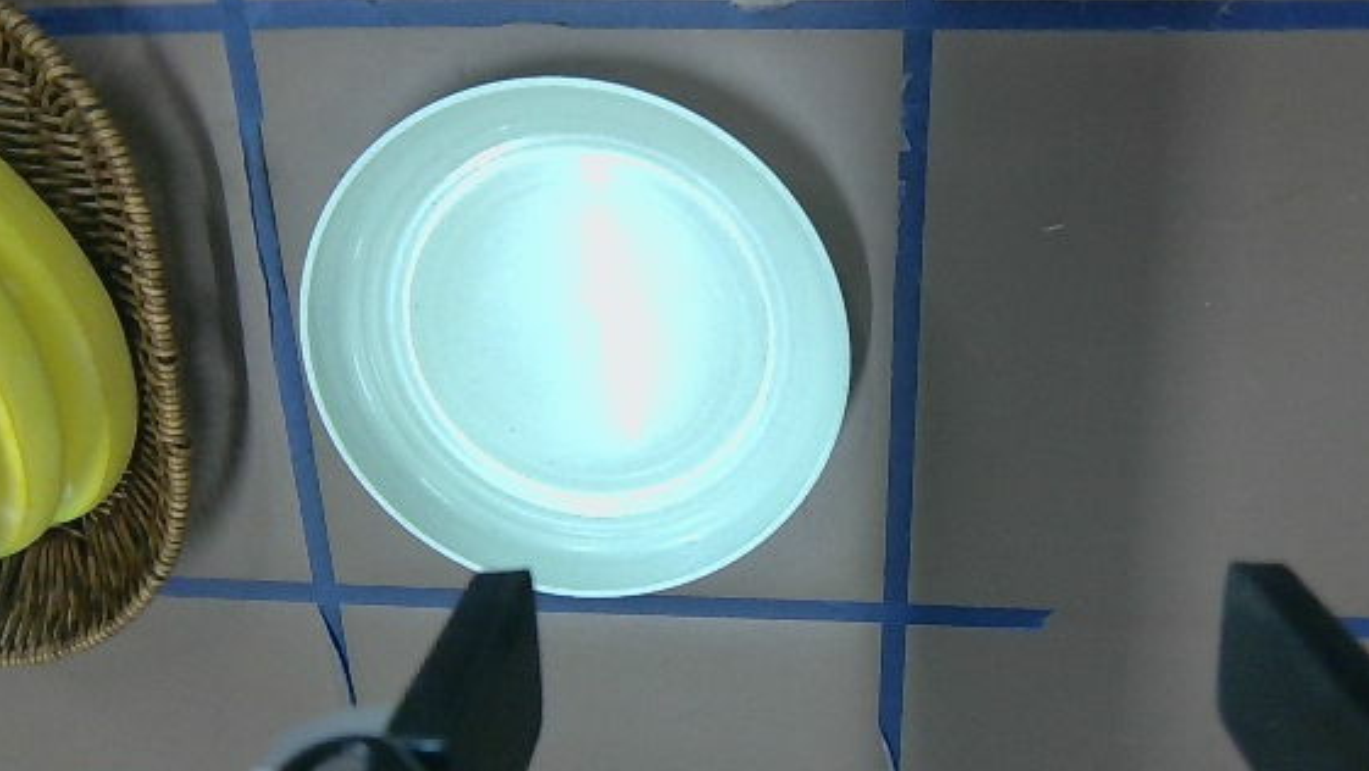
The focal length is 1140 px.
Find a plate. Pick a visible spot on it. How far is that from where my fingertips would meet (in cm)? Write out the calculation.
Where the fingertips would meet: pixel (877, 595), depth ~ 15.9 cm
Plate: pixel (577, 359), depth ~ 42.5 cm
Forward = object depth - fingertip depth = 42.5 - 15.9 = 26.6 cm
Right of the fingertips ~ -9.3 cm
Down from the fingertips ~ -2.3 cm
Straight-line distance = sqrt(forward**2 + right**2 + down**2) = sqrt(26.6**2 + (-9.3)**2 + (-2.3)**2) = 28.3 cm
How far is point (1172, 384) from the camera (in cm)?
42.0
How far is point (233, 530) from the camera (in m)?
0.469
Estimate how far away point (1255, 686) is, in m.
0.134
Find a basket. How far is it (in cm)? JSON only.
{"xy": [84, 579], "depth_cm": 45.5}
